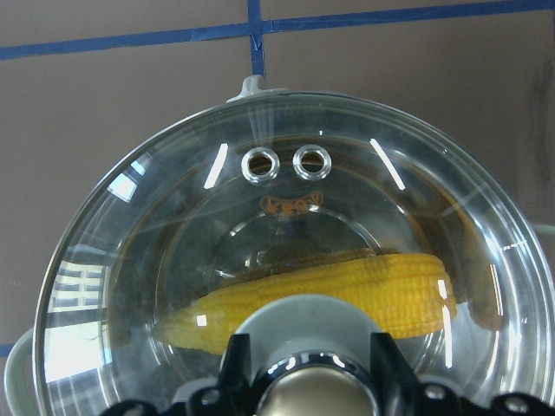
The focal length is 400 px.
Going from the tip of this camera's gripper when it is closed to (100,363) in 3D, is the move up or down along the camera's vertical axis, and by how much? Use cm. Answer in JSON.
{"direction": "down", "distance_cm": 2.0}

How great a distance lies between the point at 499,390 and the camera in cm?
20.7

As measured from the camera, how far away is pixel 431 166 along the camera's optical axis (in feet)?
0.67

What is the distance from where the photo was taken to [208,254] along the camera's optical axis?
27.9cm

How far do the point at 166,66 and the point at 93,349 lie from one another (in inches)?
8.47

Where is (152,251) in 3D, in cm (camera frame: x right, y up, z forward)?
(-7.6, -2.7, 23.3)

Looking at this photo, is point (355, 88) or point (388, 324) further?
point (355, 88)

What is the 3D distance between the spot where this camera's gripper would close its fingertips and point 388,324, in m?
0.09

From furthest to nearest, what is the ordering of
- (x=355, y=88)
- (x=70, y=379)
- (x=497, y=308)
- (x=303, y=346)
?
(x=355, y=88) > (x=497, y=308) > (x=70, y=379) > (x=303, y=346)

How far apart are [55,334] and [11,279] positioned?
18.0 cm

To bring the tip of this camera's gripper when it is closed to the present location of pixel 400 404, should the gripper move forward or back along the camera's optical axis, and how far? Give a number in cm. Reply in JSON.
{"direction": "back", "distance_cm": 4.1}

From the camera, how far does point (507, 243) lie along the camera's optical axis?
19.3 centimetres

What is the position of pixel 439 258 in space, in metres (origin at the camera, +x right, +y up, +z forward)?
(0.094, -0.032, 0.240)

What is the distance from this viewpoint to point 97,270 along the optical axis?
0.632ft

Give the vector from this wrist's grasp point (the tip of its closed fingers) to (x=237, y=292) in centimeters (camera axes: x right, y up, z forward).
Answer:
(-3.8, 0.8, 8.1)

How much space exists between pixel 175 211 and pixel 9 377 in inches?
4.64

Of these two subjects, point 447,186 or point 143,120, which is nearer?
point 447,186

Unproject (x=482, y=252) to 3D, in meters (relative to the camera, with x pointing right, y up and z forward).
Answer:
(0.104, -0.025, 0.207)

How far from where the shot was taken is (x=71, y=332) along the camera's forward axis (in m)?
0.19

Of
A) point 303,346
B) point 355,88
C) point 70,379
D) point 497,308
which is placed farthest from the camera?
point 355,88

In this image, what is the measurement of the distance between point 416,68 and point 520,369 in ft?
0.73

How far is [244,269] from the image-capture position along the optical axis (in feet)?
0.96

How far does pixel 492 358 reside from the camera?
0.698 feet

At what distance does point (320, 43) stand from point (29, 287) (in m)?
0.30

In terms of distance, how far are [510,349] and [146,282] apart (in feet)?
0.65

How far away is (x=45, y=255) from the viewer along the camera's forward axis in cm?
32.1

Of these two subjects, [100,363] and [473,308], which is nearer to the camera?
[100,363]
